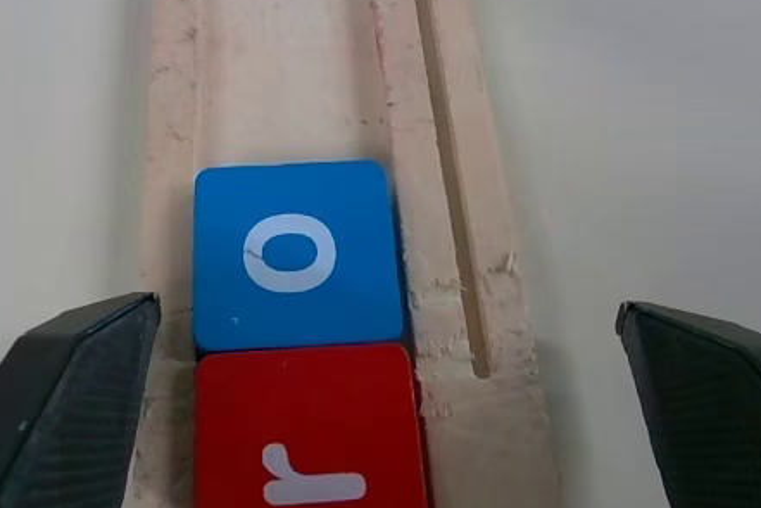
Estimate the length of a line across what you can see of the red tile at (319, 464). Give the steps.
Real span: about 3.0 cm
Opposite edges: (195, 472), (421, 458)
Span in the image = sqrt((421 - 195)^2 + (472 - 458)^2) = 226 px
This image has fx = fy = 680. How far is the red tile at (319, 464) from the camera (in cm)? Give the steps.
Depth = focal length * real span / span in the image = 680 * 3.0 / 226 = 9.0 cm
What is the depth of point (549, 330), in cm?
11.9
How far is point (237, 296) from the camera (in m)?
0.100
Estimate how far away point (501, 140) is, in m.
0.132
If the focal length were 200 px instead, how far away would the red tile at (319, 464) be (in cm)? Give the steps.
Depth = focal length * real span / span in the image = 200 * 3.0 / 226 = 2.7 cm
